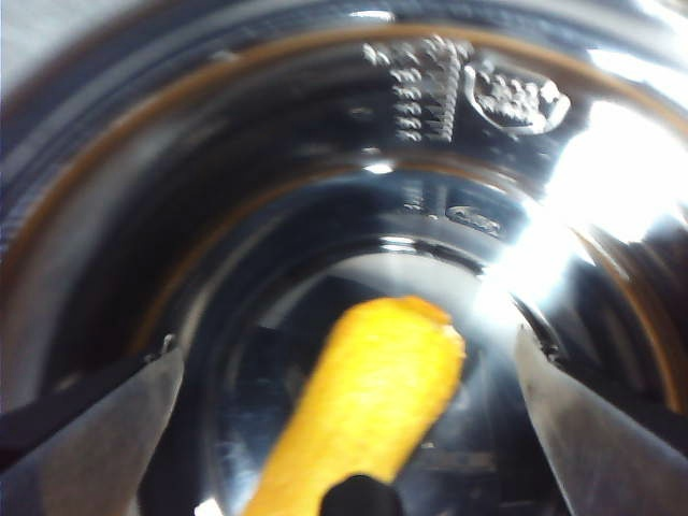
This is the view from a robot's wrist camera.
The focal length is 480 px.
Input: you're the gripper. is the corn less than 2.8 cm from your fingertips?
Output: yes
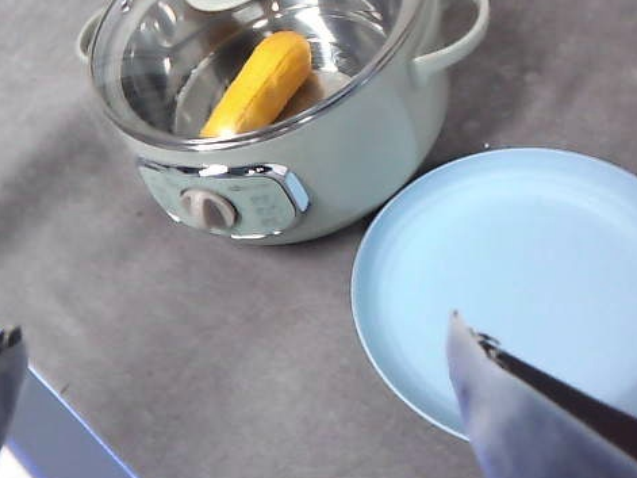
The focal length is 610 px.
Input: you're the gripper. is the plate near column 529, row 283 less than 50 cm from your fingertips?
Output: yes
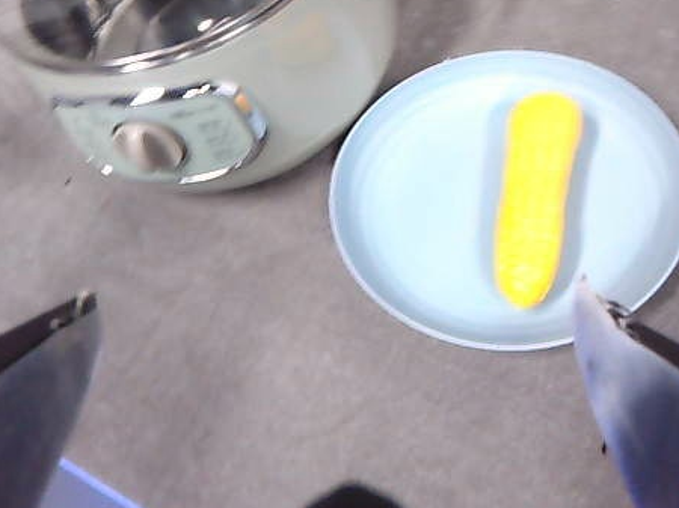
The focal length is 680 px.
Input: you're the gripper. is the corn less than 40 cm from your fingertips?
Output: yes
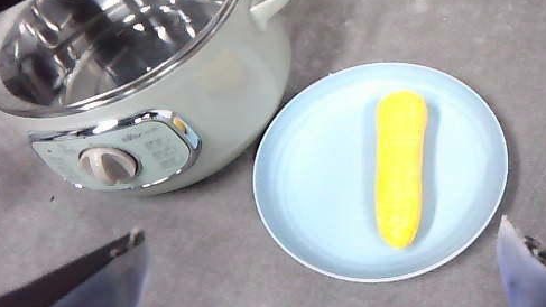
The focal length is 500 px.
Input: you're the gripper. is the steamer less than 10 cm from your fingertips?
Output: no
